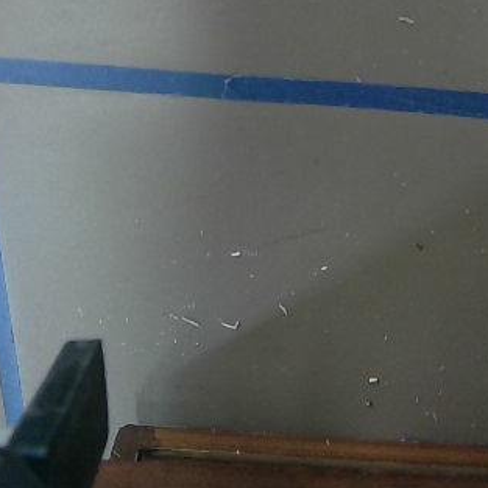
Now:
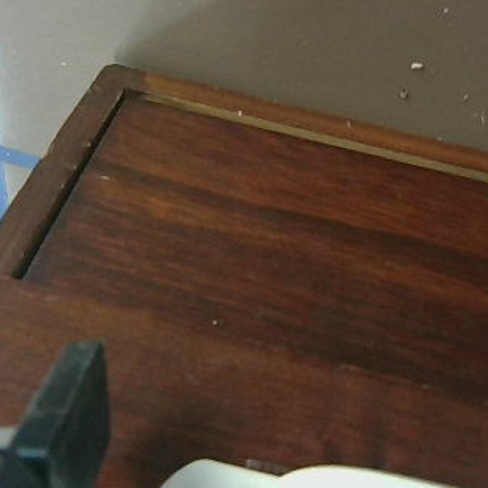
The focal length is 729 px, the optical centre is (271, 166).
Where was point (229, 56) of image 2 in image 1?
[225, 391]
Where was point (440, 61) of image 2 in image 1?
[390, 375]
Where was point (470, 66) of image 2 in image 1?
[413, 373]
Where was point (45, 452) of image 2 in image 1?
on the gripper
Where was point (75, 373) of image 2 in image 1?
on the gripper
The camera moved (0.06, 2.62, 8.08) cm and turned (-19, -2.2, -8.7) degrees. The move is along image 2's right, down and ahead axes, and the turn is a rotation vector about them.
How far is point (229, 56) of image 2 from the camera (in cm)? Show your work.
Match in image 1: (225, 391)
Lens distortion: small
With the camera's turn undone = (225, 391) rotated by (19, 2.2, 8.7) degrees = (241, 136)
Parallax in y = 136 - 56 = 80 px
Pixels from centre = 136 - 166 = -30 px
Depth = (focal length · move down - pixels from centre · move ahead) / parallax = (729 · 2.62 - (-30) · 8.08) / 80 = (1909.98 - (-242.4)) / 80 = 2152.38 / 80 = 26.9 cm
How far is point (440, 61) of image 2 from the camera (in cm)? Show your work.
Match in image 1: (390, 375)
Lens distortion: small
With the camera's turn undone = (390, 375) rotated by (19, 2.2, 8.7) degrees = (400, 146)
Parallax in y = 146 - 61 = 85 px
Pixels from centre = 146 - 166 = -20 px
Depth = (focal length · move down - pixels from centre · move ahead) / parallax = (729 · 2.62 - (-20) · 8.08) / 85 = (1909.98 - (-161.6)) / 85 = 2071.58 / 85 = 24.4 cm
